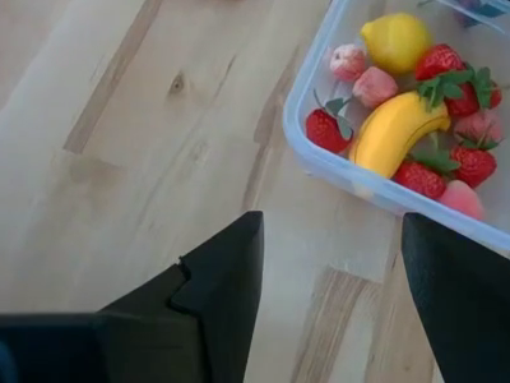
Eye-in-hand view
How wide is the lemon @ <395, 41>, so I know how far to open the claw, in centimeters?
4.7 centimeters

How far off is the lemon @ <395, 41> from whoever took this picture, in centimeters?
29.1 centimeters from the camera.

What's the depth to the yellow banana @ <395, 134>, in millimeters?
Looks like 269 millimeters.

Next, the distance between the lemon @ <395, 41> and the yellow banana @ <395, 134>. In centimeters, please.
About 7.1 centimeters, straight-line.

